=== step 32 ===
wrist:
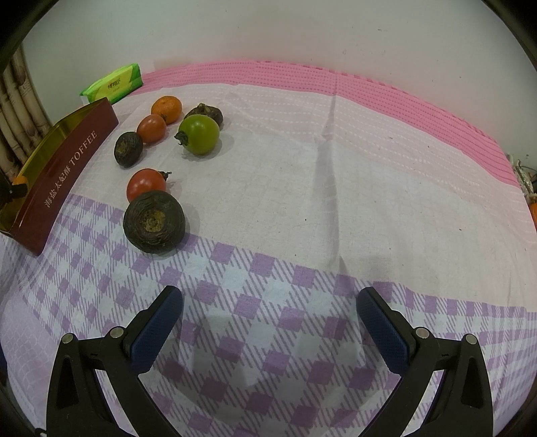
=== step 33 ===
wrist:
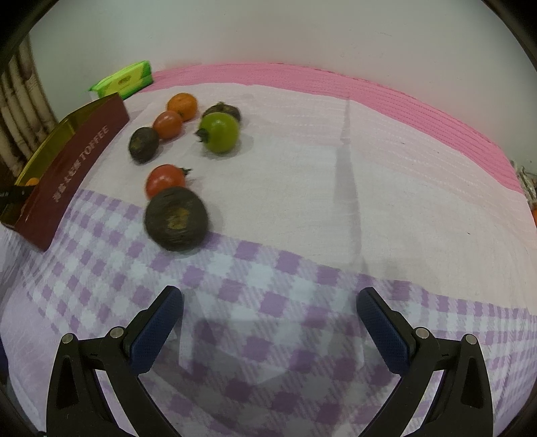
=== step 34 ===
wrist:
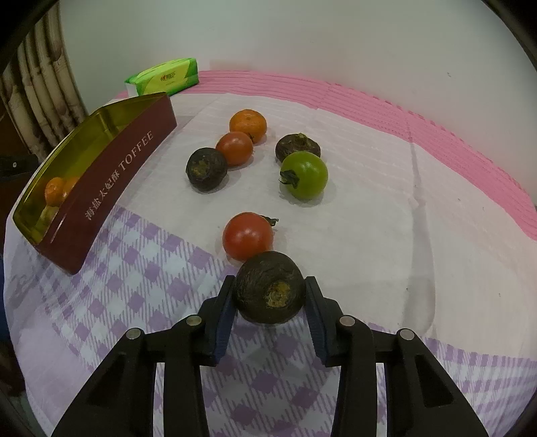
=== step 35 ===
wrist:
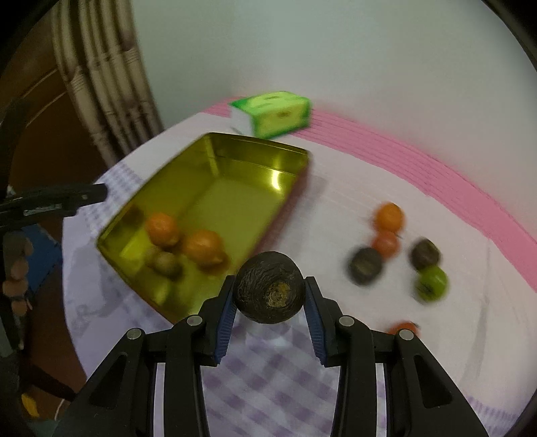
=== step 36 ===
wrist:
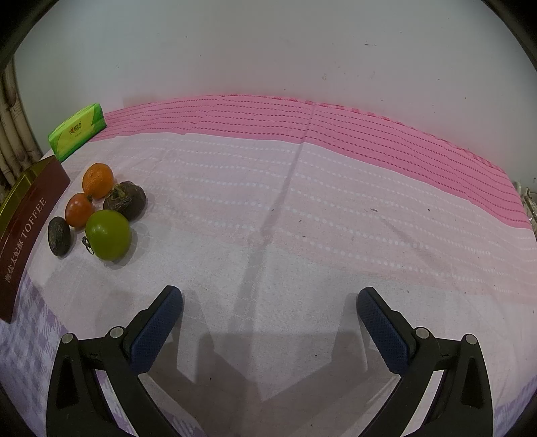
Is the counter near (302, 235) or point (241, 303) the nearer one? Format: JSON {"answer": "point (241, 303)"}
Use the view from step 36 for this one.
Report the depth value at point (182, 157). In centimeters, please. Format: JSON {"answer_cm": 19.3}
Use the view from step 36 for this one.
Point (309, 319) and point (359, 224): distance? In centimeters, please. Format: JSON {"answer_cm": 7.8}
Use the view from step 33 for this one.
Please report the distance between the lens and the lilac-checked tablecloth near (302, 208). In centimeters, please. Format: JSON {"answer_cm": 14.3}
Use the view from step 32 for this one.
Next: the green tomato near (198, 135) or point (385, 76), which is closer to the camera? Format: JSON {"answer": "green tomato near (198, 135)"}
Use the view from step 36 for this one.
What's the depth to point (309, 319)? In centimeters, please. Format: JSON {"answer_cm": 10.4}
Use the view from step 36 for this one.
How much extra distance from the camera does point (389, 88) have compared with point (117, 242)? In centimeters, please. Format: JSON {"answer_cm": 11.9}
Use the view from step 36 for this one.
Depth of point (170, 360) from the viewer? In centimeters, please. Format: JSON {"answer_cm": 8.7}
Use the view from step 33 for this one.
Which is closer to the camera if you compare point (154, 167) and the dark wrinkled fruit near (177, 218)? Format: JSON {"answer": "dark wrinkled fruit near (177, 218)"}
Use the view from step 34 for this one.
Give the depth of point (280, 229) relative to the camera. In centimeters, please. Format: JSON {"answer_cm": 15.0}
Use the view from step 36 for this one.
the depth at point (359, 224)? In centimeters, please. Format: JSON {"answer_cm": 14.2}
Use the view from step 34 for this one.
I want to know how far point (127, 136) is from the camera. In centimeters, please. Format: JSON {"answer_cm": 15.8}
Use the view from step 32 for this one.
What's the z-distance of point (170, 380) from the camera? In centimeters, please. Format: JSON {"answer_cm": 8.5}
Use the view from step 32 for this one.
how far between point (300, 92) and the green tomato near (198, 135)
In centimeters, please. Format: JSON {"answer_cm": 17.7}
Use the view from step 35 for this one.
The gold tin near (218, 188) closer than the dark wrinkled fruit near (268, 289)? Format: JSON {"answer": false}
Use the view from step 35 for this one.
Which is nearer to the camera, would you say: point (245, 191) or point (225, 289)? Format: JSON {"answer": "point (225, 289)"}
